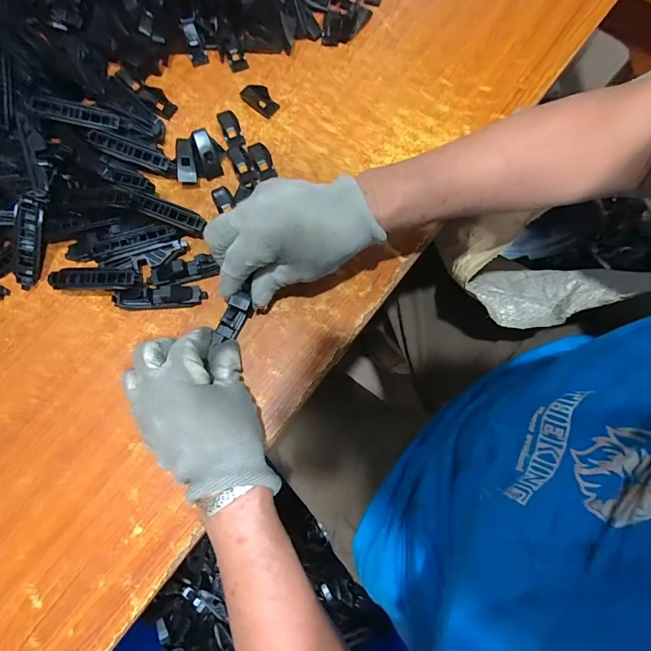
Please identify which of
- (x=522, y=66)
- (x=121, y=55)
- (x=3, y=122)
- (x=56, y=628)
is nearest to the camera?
(x=56, y=628)

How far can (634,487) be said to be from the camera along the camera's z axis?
21.2 centimetres

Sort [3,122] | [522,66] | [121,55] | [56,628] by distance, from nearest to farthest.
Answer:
[56,628]
[3,122]
[121,55]
[522,66]

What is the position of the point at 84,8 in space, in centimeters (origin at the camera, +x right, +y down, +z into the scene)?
(-24.0, -31.1, 38.1)

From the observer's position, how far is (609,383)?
0.843 feet

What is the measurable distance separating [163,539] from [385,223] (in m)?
0.302

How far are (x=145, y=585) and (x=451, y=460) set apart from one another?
27.8 centimetres

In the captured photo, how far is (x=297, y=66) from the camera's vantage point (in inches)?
16.49

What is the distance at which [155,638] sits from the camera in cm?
63.1

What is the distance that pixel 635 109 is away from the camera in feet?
0.928

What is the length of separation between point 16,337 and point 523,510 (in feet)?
1.401

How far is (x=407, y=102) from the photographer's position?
16.32 inches

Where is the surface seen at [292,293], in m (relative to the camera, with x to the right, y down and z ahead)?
(-0.032, -0.028, 0.352)

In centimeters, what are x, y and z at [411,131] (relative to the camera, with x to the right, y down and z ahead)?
(8.3, -19.2, 40.6)

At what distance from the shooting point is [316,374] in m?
0.332

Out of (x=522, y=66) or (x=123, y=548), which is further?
(x=522, y=66)

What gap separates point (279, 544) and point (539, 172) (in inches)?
12.65

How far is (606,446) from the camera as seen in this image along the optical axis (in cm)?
23.6

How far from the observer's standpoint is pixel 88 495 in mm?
291

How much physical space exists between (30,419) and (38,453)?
0.032 metres

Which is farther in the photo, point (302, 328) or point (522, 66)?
point (522, 66)

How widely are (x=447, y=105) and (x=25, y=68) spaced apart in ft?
1.326

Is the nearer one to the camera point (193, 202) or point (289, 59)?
point (193, 202)
